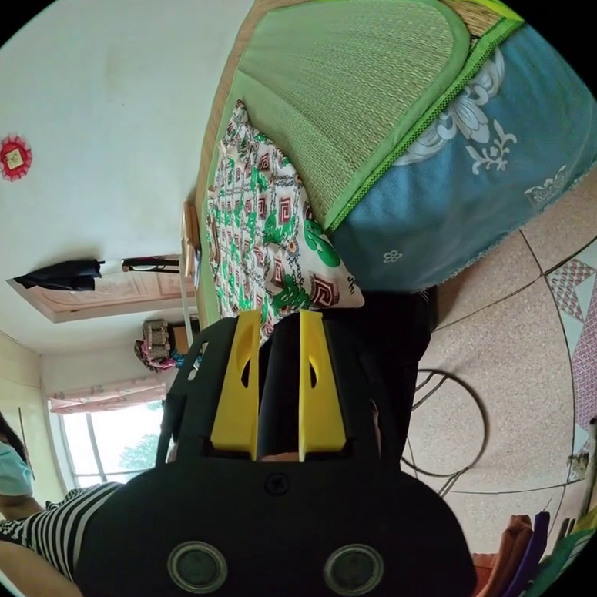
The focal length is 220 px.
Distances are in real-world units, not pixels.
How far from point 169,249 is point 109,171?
30.18 inches

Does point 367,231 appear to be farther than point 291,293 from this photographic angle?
No

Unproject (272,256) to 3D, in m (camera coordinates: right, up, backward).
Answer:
(-0.038, 0.062, -0.317)

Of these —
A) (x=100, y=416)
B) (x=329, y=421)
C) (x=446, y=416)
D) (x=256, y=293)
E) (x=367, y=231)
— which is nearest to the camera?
(x=329, y=421)

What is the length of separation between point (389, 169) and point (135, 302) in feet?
8.635

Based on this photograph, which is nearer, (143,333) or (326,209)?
(326,209)

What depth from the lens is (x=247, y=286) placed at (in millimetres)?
428

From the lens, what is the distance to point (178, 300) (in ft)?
7.439

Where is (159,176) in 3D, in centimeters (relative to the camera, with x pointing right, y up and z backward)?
(-71.5, 67.3, -90.6)

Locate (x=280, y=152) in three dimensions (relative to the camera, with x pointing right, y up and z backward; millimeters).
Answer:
(-21, 213, -276)

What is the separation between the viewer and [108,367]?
2.226 meters

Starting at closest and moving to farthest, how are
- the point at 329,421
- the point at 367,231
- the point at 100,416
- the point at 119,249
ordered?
the point at 329,421 < the point at 367,231 < the point at 119,249 < the point at 100,416

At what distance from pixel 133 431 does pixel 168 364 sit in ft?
4.800

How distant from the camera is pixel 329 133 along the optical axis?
0.640 ft

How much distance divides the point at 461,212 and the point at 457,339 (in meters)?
0.526

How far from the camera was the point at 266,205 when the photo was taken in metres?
0.333

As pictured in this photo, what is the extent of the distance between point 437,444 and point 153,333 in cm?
274.2

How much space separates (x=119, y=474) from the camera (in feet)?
5.890

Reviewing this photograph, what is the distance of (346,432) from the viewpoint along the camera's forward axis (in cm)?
6.0

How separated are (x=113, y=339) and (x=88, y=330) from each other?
1.474 feet

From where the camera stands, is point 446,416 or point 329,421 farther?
point 446,416

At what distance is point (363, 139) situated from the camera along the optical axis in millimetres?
162

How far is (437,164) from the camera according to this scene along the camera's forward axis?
13.9 centimetres
